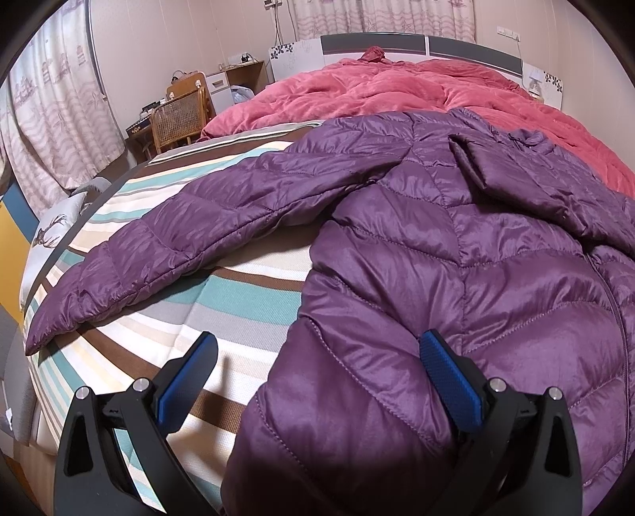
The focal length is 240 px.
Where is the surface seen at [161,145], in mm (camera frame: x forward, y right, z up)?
(1062, -873, 684)

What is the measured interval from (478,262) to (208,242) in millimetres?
173

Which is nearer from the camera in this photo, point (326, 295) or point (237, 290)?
point (326, 295)

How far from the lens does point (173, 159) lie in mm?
392

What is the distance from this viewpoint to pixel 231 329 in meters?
0.133

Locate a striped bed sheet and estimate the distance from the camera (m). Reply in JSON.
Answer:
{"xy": [222, 302], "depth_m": 0.147}

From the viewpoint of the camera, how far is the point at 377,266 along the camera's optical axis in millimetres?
121

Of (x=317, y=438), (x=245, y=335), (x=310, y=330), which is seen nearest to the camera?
(x=317, y=438)

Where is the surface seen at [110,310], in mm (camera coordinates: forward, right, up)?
(147, -170, -38)

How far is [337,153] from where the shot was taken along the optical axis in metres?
0.195

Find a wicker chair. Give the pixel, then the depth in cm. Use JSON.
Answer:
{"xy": [179, 119], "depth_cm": 100.3}

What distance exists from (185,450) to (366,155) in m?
0.239

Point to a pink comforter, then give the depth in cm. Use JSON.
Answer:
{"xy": [397, 91], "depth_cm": 46.2}

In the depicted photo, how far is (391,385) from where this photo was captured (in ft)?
0.271

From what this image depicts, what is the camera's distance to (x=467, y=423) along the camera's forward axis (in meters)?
0.054

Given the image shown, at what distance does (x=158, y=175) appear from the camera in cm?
34.9

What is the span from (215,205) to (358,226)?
0.119 metres

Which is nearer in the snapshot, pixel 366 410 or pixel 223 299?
pixel 366 410

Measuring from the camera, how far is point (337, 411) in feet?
0.243

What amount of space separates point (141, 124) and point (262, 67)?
1.405m
